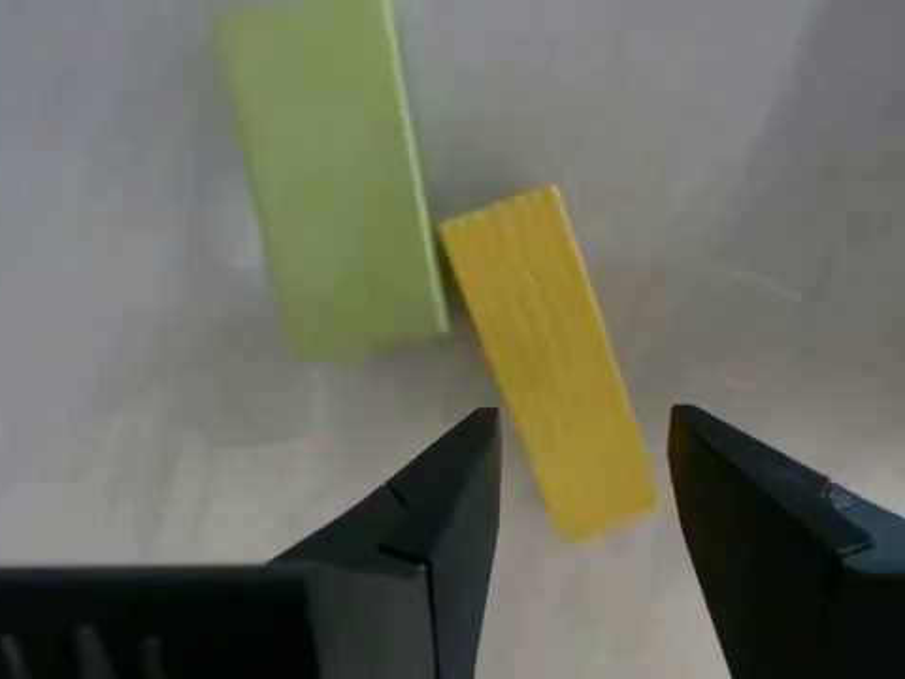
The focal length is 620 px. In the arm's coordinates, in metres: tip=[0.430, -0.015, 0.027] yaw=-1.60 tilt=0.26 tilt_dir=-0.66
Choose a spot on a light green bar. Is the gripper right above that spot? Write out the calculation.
Light green bar: at (329, 180)
Going straight down, the gripper lands at: (591, 429)
Error right in the image ≈ -0.046 m
Error up in the image ≈ 0.046 m
Image right, in the arm's axes = (cos(yaw), sin(yaw)) = (cos(-1.60), sin(-1.60)) = (-0.029, -1.000)
Image up, in the arm's axes = (-sin(yaw), cos(yaw)) = (1.000, -0.029)
Move = error right × image right + error up × image up = -0.046 × (-0.029, -1.000) + 0.046 × (1.000, -0.029) = (0.047, 0.045) m
Target = tip + move = (0.430, -0.015) + (0.047, 0.045) = (0.477, 0.030) m
Length of the move = √(0.047² + 0.045²) = 0.065 m
Lined up (within 0.02 m)? 0.065 ≥ 0.02, so no
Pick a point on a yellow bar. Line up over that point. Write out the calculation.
Yellow bar: at (549, 359)
Going straight down, the gripper lands at: (591, 429)
Error right in the image ≈ -0.008 m
Error up in the image ≈ 0.014 m
Image right, in the arm's axes = (cos(yaw), sin(yaw)) = (cos(-1.60), sin(-1.60)) = (-0.029, -1.000)
Image up, in the arm's axes = (-sin(yaw), cos(yaw)) = (1.000, -0.029)
Move = error right × image right + error up × image up = -0.008 × (-0.029, -1.000) + 0.014 × (1.000, -0.029) = (0.014, 0.008) m
Target = tip + move = (0.430, -0.015) + (0.014, 0.008) = (0.444, -0.007) m
Length of the move = √(0.014² + 0.008²) = 0.016 m
Lined up already (within 0.02 m)? 0.016 < 0.02, so yes
